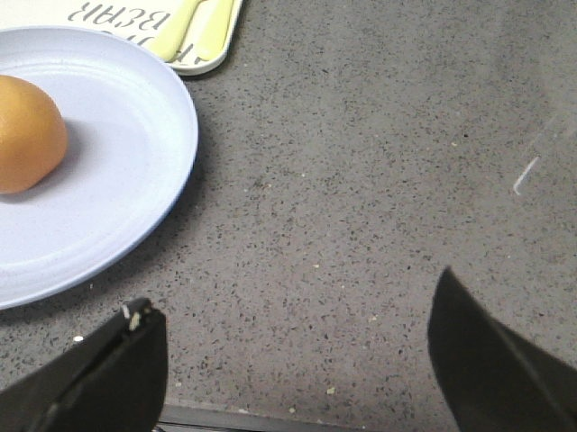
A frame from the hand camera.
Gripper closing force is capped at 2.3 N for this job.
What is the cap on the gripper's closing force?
2.3 N
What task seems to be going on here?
The gripper seems to be picking up or placing a round, orange fruit-like item on a plate.
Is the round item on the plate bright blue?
No, the round item on the plate is orange.
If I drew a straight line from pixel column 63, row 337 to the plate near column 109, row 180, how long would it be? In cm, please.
~10.5 centimeters.
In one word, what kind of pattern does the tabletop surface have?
Speckled
